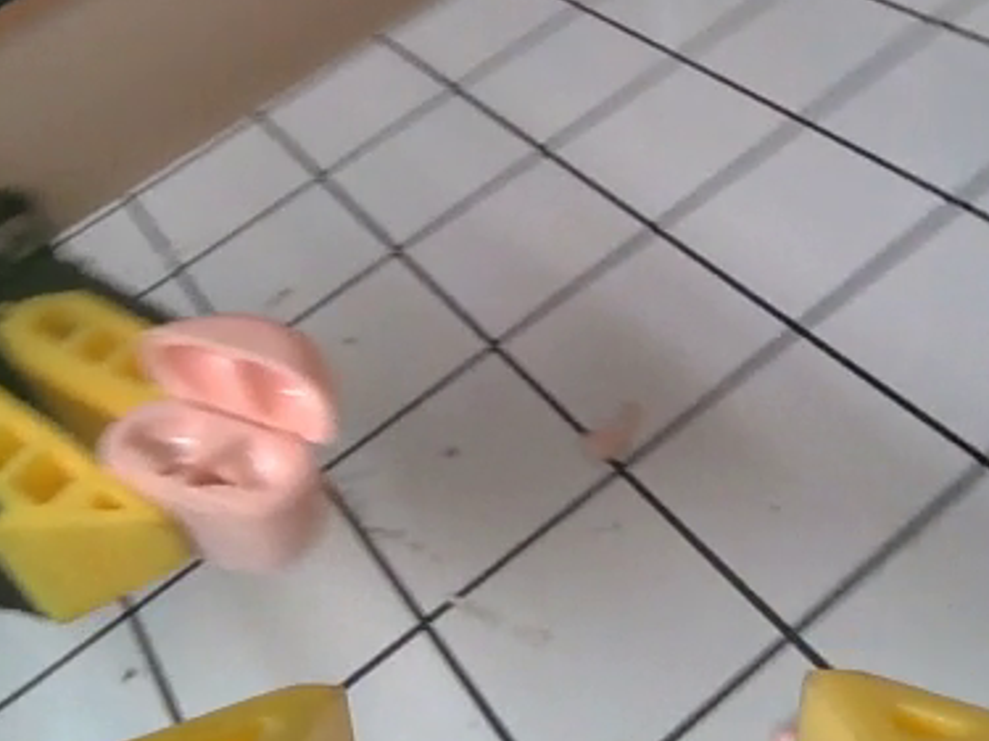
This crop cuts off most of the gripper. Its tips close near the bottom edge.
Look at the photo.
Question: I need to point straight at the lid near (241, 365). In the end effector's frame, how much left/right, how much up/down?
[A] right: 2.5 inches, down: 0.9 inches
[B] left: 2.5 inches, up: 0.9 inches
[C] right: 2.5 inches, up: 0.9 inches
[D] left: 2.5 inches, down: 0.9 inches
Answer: D

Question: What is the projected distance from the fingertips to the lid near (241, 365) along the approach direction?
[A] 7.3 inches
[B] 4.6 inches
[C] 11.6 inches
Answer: B

